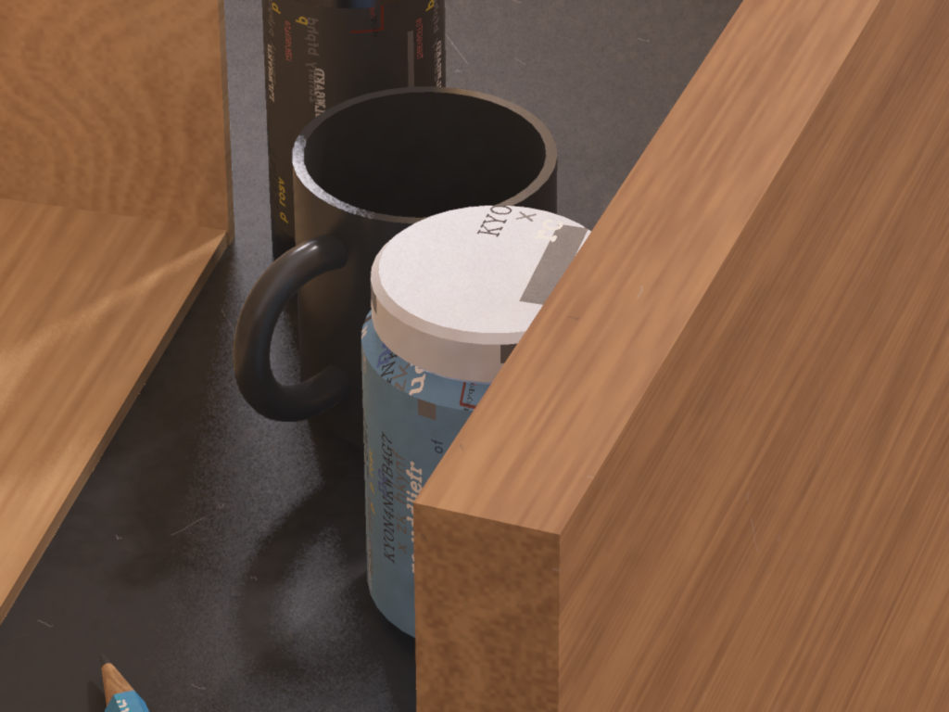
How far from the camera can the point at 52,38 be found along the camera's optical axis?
3.807 feet

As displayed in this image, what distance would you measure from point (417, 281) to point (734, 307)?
414 mm

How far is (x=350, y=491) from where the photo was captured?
1081 mm

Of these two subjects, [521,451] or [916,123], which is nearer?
[521,451]

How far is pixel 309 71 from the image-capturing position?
3.684ft

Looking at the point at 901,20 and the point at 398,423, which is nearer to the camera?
the point at 901,20

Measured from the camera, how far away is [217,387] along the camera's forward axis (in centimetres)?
112.3

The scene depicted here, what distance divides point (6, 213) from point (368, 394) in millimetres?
231

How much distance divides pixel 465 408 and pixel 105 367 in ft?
0.599

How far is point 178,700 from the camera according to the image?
1.007m

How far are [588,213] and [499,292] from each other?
22.4cm

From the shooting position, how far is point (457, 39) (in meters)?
1.286

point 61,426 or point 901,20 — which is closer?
point 901,20

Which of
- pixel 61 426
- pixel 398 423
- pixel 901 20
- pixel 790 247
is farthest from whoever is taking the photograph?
pixel 61 426

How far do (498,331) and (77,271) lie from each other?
23.5 centimetres

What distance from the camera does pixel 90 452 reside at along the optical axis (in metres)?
1.088

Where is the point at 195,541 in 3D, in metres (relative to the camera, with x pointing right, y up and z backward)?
(-0.074, -0.050, -1.062)

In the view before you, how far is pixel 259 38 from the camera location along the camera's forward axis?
4.224 ft

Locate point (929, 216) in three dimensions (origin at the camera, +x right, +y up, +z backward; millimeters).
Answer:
(79, 24, -691)

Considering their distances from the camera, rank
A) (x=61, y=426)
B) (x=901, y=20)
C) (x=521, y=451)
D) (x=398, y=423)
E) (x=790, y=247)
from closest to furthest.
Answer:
(x=521, y=451) < (x=790, y=247) < (x=901, y=20) < (x=398, y=423) < (x=61, y=426)

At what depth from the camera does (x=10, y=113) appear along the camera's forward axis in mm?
1179

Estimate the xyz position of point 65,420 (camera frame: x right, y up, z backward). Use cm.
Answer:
(-11.3, -1.8, -110.1)

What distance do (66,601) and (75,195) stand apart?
186mm
